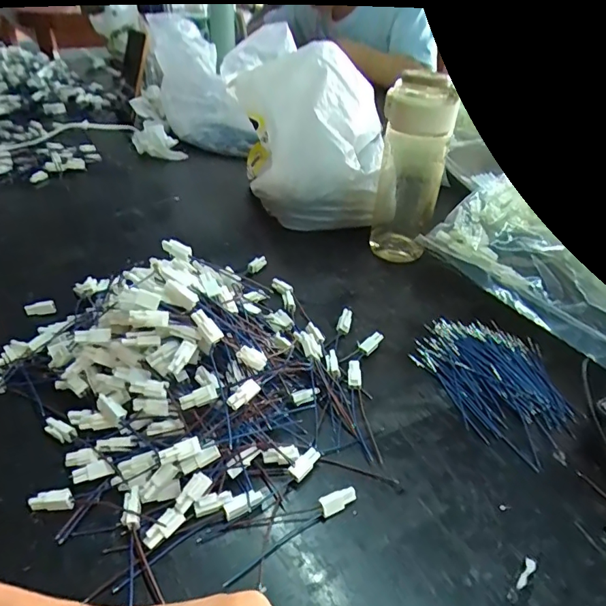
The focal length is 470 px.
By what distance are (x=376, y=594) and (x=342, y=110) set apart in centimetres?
49.8

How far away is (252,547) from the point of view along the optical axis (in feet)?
0.959

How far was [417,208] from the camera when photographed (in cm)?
53.2

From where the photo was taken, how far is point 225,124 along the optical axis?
0.787 meters

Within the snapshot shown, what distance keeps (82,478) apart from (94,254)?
33.2cm

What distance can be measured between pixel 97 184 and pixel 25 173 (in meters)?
0.112

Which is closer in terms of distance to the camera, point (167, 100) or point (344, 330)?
point (344, 330)

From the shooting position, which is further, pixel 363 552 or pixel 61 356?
pixel 61 356

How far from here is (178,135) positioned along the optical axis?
2.901 ft

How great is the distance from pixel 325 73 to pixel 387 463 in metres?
0.426

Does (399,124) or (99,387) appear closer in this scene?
(99,387)

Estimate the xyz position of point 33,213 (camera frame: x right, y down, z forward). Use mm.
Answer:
(-443, -147, 777)

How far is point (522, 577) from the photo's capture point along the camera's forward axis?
28.1cm

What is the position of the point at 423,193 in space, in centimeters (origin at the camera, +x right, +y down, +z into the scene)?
(13.3, -12.1, 52.2)

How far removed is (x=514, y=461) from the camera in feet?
1.130

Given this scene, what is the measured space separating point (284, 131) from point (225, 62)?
0.415 metres

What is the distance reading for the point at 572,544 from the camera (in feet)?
0.981

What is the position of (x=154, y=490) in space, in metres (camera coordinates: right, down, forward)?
(-0.093, 0.117, 0.296)

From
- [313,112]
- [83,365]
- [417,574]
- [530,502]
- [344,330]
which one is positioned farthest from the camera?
[313,112]

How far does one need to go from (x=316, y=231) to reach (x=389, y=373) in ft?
0.843

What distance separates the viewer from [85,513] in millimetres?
295

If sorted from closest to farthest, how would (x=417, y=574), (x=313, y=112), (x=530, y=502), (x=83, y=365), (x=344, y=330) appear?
(x=417, y=574) → (x=530, y=502) → (x=83, y=365) → (x=344, y=330) → (x=313, y=112)

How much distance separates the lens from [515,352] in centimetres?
43.8
